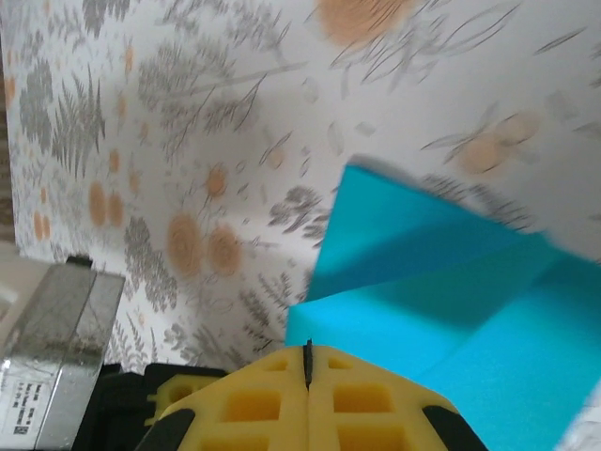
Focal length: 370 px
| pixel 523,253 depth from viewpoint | 10.3 cm |
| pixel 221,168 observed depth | 19.8 cm |
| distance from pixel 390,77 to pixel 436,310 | 8.1 cm |
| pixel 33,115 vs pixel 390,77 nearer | pixel 390,77 |
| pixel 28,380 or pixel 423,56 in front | pixel 28,380 |
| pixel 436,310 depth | 11.9 cm |
